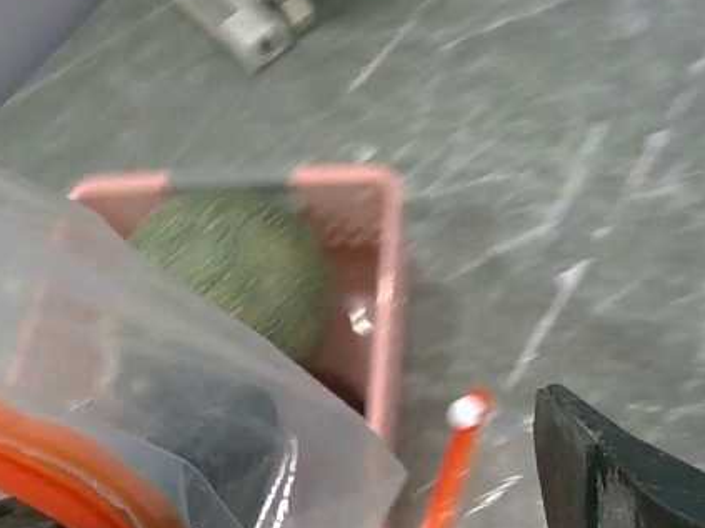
The width of the green netted ball is 100 mm.
The distance from the camera to the green netted ball is 329 mm.
